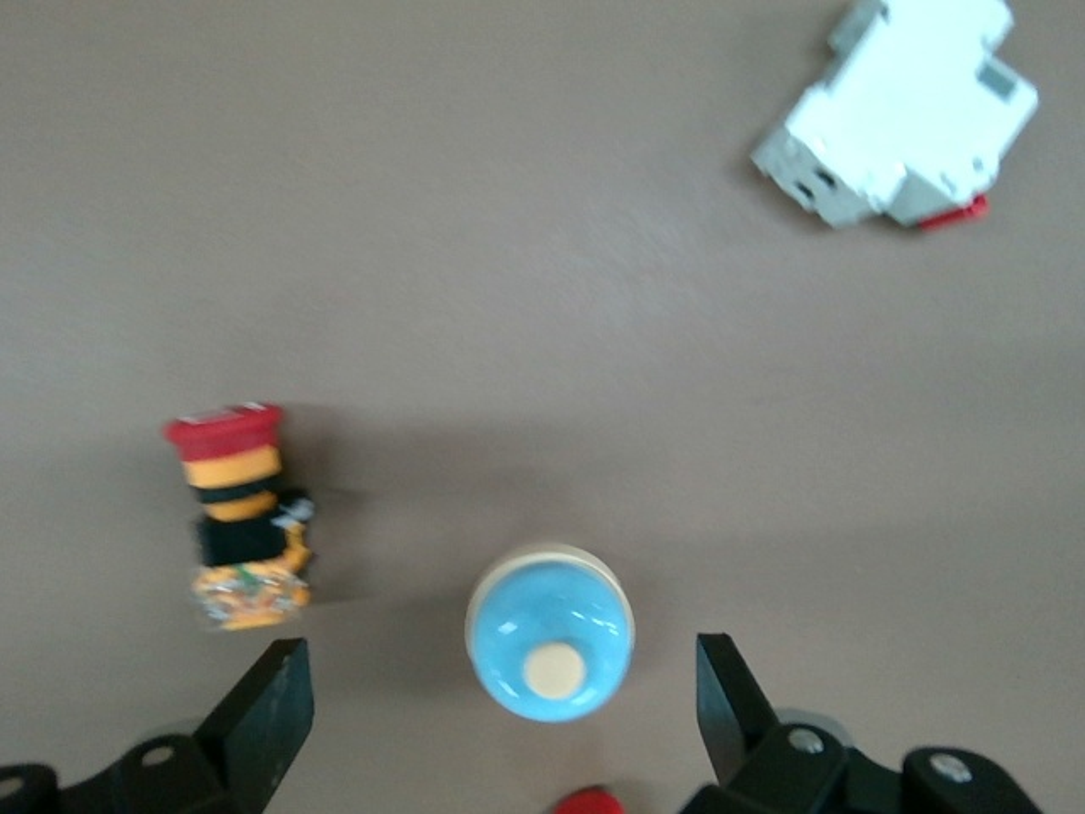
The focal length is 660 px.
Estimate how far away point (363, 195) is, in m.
0.25
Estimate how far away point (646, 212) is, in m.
0.25
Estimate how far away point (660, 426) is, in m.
0.26
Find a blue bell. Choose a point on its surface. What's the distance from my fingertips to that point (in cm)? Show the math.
Where the fingertips would meet: pixel (502, 648), depth ≈ 16.4 cm
Blue bell: pixel (548, 633), depth ≈ 22.6 cm
Forward = object depth − fingertip depth = 22.6 − 16.4 = 6.2 cm
Right of the fingertips ≈ 1.2 cm
Down from the fingertips ≈ 1.7 cm
Total distance = √(forward² + right² + down²) = √(6.2² + 1.2² + 1.7²) = 6.5 cm
